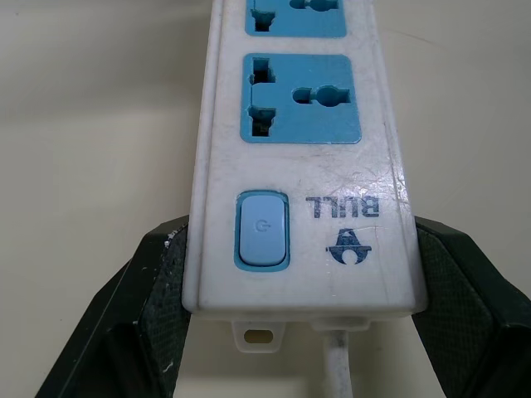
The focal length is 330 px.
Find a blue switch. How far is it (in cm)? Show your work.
Pixel: (262, 249)
Opposite edges: (262, 191), (262, 270)
Size in pixels = 270 - 191 = 79 px
Physical size: about 2.0 cm
Distance = focal length * physical size / size in pixels = 330 * 2.0 / 79 = 8.4 cm
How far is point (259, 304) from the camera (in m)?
0.072
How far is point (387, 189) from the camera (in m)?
0.083
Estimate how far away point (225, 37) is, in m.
0.104
